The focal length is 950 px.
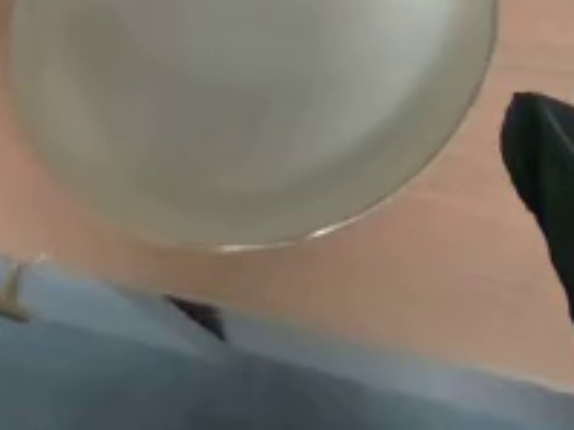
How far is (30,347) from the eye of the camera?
1065mm

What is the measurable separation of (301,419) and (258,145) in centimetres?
73.9

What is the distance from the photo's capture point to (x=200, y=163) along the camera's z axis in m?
0.301

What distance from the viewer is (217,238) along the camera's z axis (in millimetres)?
287

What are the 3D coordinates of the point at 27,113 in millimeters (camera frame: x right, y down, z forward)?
(-84, -33, 298)

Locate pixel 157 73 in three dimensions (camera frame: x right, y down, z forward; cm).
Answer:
(-4.3, -4.7, 30.9)

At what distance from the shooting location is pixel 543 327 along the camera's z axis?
27.6 centimetres

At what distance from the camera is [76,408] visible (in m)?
1.047

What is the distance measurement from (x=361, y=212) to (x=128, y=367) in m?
0.806

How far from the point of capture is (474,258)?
28.4cm

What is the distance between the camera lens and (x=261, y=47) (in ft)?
1.009

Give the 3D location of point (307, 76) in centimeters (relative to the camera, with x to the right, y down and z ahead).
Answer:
(0.6, -4.4, 30.2)

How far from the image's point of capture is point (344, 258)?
0.287 meters

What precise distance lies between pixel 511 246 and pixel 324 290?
2.08 inches

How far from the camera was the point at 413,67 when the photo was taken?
0.296m

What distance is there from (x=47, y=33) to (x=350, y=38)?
0.104 meters
